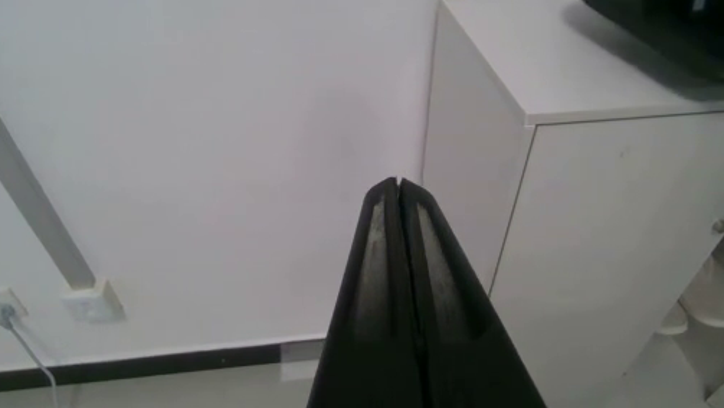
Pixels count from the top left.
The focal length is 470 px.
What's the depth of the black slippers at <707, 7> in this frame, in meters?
0.380 meters
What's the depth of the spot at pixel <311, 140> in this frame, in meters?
0.674 meters
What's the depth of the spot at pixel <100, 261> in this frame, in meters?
0.776 meters
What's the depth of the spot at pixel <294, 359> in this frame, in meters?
1.025 meters
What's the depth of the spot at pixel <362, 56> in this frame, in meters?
0.604 meters
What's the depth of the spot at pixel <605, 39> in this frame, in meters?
0.450 meters
